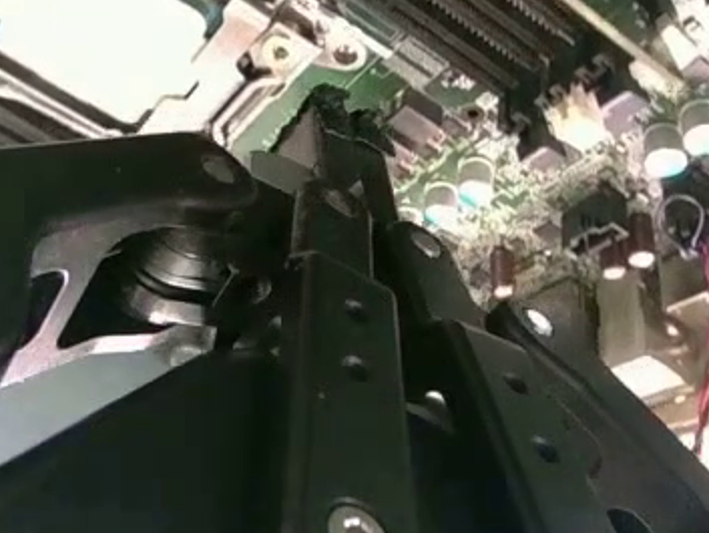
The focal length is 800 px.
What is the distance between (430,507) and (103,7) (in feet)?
0.409

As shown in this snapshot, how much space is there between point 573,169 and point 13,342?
0.147 metres

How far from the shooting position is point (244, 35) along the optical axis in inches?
6.34

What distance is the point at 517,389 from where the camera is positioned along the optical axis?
9.5 cm

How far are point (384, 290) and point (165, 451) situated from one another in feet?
0.122

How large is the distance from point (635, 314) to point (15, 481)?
0.560ft

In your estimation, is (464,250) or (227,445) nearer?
(227,445)

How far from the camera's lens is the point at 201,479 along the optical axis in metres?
0.070

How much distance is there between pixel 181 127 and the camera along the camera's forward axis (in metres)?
0.188

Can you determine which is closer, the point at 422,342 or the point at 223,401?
the point at 223,401

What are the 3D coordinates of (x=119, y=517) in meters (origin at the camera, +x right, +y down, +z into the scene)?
(-0.019, 0.020, 0.064)

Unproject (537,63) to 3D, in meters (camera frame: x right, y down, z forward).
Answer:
(0.036, -0.040, 0.159)

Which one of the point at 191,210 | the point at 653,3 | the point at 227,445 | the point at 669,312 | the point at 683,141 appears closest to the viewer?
the point at 227,445

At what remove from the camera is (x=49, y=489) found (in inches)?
2.46

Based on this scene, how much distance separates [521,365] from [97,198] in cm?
5.3

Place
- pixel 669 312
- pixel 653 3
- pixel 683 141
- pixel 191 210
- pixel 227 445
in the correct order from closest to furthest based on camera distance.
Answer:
pixel 227 445 < pixel 191 210 < pixel 653 3 < pixel 683 141 < pixel 669 312

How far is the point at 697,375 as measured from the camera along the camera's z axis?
203mm

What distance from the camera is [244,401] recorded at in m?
0.081

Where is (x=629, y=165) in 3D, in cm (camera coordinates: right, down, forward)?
(6.2, -2.3, 18.5)

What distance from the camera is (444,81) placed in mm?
172

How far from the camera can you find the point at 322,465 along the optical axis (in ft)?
0.227

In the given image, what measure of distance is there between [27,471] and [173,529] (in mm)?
13

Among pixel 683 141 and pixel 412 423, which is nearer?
pixel 412 423
